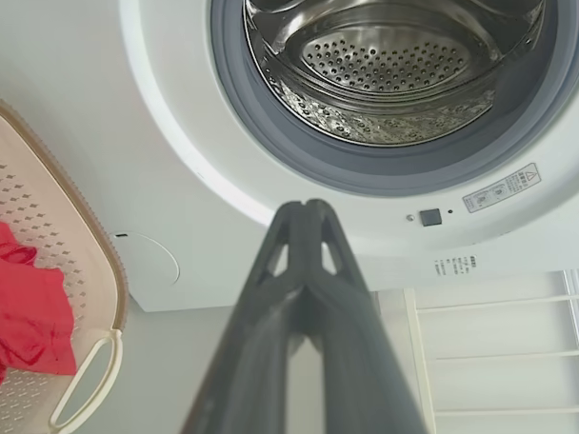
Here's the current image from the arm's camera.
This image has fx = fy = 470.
What distance is the surface at [570, 286] from the camera at, in cm? 179.4 centimetres.
The surface at [53, 424] and the surface at [240, 248]: which one is nearer to the camera? The surface at [53, 424].
Which is the closer of the two, the washing machine at [67, 49] or the surface at [153, 371]? The washing machine at [67, 49].
please estimate depth for the surface at [56, 143]
I need it in cm. 54.8 centimetres.
The surface at [337, 169] or the surface at [334, 48], farther from camera? The surface at [334, 48].
How far off is the washing machine at [67, 49] from the surface at [334, 48], in cm? 48.2 centimetres.
